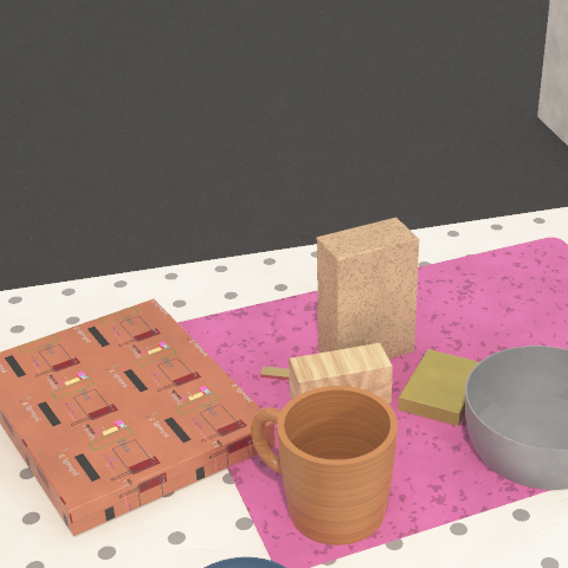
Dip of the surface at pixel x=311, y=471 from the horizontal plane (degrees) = 88
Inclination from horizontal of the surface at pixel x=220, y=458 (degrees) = 90
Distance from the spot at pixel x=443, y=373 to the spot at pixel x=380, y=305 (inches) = 3.0
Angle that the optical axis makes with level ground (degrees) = 33
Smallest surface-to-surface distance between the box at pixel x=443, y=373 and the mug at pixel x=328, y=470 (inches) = 3.3
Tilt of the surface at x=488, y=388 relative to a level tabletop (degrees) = 76
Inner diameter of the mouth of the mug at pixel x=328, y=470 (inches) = 2.9
